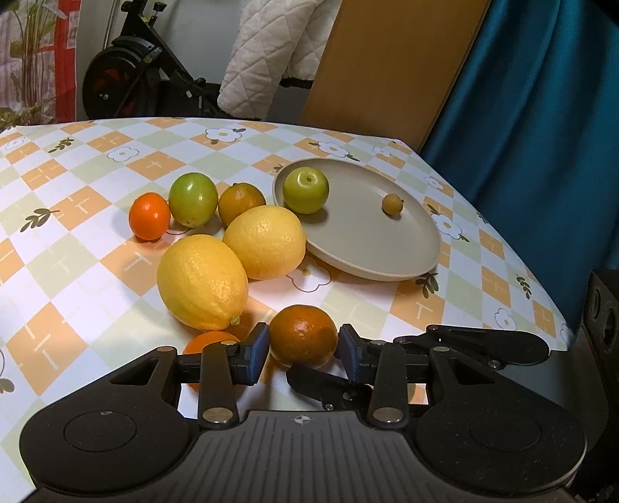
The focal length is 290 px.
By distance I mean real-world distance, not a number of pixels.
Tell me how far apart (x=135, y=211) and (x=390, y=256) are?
241 millimetres

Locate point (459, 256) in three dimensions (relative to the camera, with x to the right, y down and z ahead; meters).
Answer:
(0.204, -0.007, 0.339)

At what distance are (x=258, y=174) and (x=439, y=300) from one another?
25.0 centimetres

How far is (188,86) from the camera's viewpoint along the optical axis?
2.367 feet

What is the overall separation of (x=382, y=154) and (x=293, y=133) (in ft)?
0.564

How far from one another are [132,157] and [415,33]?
0.612 m

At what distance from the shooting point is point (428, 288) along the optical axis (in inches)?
10.95

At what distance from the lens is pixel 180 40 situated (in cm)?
95.7

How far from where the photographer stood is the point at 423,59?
49.3 cm

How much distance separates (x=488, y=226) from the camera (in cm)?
43.6

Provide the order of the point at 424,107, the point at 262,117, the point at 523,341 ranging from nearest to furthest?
1. the point at 523,341
2. the point at 424,107
3. the point at 262,117

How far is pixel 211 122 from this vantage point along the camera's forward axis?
16.37 inches

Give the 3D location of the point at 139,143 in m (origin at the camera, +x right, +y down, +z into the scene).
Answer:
(-0.221, -0.161, 0.323)

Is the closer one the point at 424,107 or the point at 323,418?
the point at 323,418

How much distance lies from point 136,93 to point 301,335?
1225 mm

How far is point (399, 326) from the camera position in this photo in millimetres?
234

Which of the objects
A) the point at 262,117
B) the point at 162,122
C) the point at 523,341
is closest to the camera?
the point at 523,341

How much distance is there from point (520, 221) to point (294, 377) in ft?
1.921

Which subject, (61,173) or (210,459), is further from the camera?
(61,173)

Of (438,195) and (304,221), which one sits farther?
(438,195)

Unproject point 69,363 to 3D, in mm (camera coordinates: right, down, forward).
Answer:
(-151, 65, 133)

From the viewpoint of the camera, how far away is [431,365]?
0.286ft

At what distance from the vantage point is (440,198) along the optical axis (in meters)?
0.445
